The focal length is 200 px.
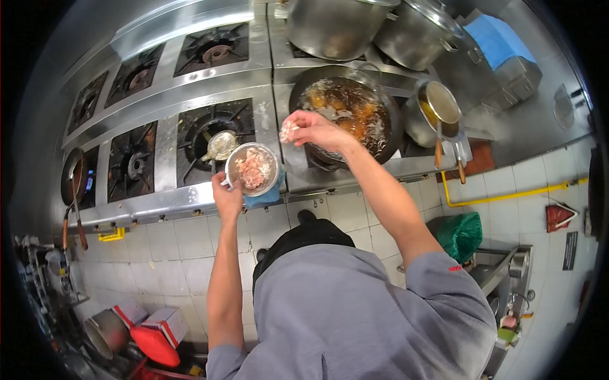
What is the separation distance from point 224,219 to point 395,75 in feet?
2.89

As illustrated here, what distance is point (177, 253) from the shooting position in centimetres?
115.8

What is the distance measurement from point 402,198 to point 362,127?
1.173 ft

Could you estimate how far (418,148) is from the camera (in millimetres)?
733

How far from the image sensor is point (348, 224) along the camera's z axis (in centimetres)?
145.5

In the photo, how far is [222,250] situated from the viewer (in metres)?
0.39

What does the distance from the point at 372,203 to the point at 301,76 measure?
46.7 centimetres

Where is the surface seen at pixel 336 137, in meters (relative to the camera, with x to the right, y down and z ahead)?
(0.061, -0.110, 0.385)

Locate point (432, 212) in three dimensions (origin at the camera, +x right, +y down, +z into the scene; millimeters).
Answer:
(1175, 193, 1543)

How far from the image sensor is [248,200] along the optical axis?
22.94 inches

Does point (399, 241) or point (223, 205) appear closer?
point (399, 241)

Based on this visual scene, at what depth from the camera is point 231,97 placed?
63.7 centimetres

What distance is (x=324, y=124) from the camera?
0.39 m

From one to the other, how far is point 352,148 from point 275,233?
1035mm

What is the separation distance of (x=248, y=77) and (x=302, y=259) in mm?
731

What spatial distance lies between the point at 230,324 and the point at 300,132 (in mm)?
431

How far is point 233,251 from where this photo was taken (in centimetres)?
40.8

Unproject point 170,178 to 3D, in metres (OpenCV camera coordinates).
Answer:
(-0.476, -0.045, 0.558)

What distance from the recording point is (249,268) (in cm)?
128.8
